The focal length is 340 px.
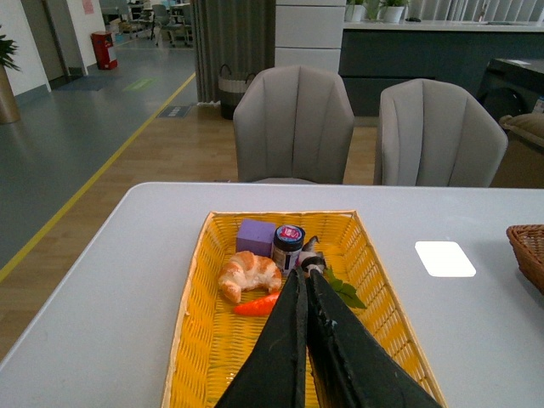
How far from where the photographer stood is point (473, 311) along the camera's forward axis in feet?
1.708

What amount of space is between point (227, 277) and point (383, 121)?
808 millimetres

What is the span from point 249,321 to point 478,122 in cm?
102.8

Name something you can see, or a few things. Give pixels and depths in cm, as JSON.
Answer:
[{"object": "yellow tray basket", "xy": [204, 339], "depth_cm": 44.2}]

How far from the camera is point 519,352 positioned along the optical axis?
45.9cm

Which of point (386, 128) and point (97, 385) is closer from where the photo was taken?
point (97, 385)

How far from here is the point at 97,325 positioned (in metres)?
0.492

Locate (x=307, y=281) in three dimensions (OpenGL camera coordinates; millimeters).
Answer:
(10, -20, -92)

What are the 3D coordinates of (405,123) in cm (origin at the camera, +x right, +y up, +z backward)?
(43.3, 27.6, -109.6)

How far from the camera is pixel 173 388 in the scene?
13.55 inches

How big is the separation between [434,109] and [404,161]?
0.196 m

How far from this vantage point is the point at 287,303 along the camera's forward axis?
0.265 ft

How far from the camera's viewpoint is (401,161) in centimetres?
113.2

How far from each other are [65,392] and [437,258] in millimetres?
614

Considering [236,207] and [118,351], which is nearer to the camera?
[118,351]

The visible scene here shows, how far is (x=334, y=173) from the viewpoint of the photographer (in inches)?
50.19

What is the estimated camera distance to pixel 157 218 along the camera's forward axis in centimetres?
73.5

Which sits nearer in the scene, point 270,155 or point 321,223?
point 321,223
